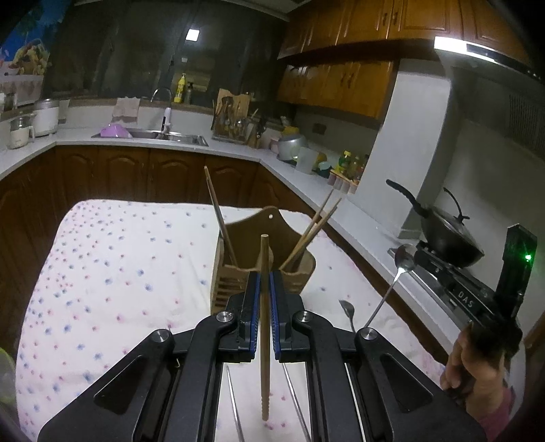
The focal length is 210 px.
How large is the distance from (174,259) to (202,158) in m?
0.966

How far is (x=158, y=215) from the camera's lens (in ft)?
1.708

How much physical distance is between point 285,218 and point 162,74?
1.702 metres

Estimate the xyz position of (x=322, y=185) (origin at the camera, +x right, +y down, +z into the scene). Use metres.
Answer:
(0.342, -0.214, 1.147)

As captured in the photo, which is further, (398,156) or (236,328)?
(398,156)

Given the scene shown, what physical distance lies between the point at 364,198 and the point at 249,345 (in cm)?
106.5

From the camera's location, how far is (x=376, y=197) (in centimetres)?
90.9

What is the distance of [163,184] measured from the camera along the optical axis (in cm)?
121.3

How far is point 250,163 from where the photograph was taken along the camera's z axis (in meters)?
1.365

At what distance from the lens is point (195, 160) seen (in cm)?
121.8

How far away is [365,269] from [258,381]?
0.482 metres

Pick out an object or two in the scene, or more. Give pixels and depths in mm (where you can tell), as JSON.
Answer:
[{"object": "floral tablecloth", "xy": [119, 272], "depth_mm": 325}, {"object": "wooden utensil holder", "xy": [294, 275], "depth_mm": 310}, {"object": "wooden chopstick", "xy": [264, 306]}, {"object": "metal spoon", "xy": [404, 264], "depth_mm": 209}, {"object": "wok", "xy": [446, 235]}]

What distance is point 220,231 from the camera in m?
0.310

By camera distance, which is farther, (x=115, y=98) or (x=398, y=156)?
(x=115, y=98)

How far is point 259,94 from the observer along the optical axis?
5.687 feet

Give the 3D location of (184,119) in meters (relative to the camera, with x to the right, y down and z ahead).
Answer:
(-0.637, -0.854, 1.487)

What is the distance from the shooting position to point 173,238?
46.8 centimetres

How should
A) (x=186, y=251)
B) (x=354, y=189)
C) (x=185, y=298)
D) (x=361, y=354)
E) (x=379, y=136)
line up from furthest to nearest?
1. (x=354, y=189)
2. (x=379, y=136)
3. (x=186, y=251)
4. (x=185, y=298)
5. (x=361, y=354)
